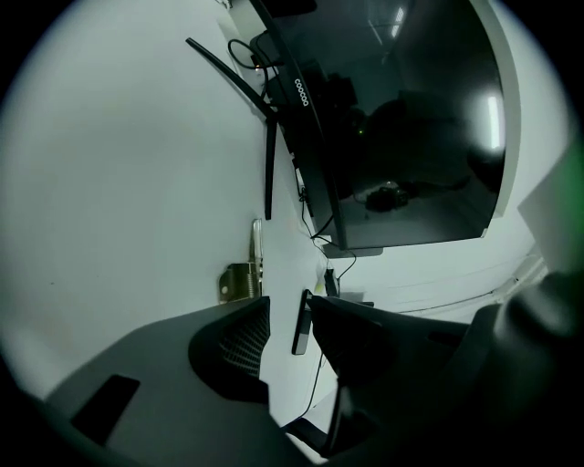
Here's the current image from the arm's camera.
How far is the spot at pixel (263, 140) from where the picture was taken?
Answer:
The depth is 24.1 centimetres.
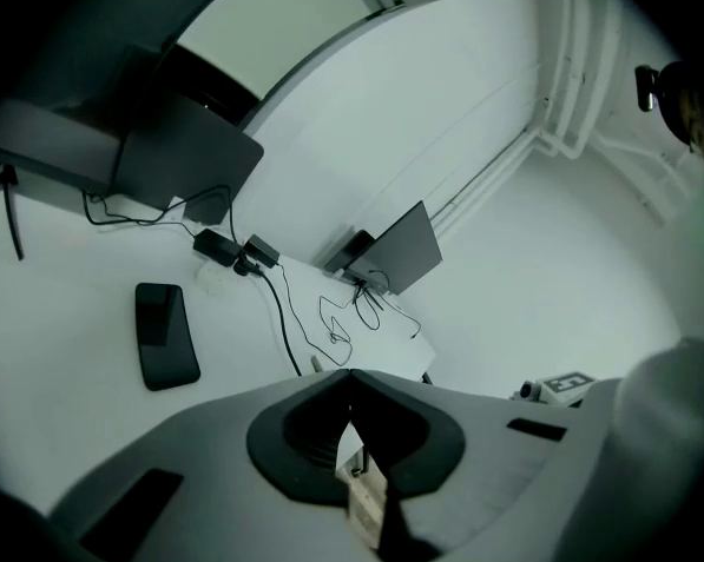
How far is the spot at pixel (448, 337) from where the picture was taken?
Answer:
The depth is 125.5 centimetres.
